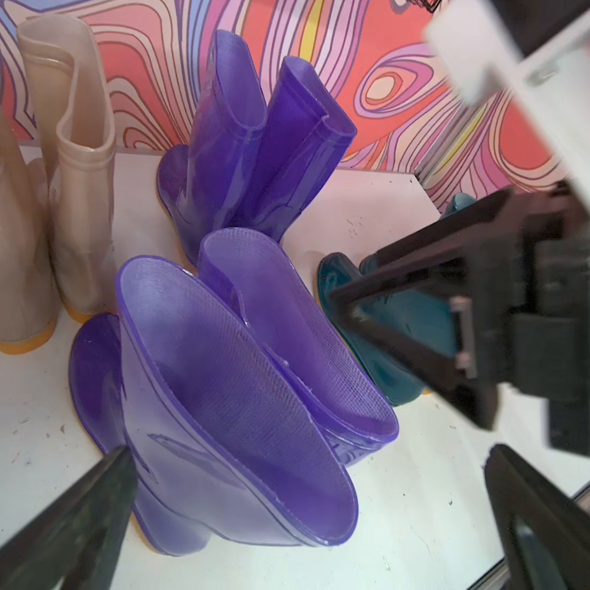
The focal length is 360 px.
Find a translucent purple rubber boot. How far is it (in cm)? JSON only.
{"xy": [245, 268], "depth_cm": 24.9}
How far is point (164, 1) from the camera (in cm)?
51.2
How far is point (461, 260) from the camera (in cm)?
13.3
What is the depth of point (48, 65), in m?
0.283
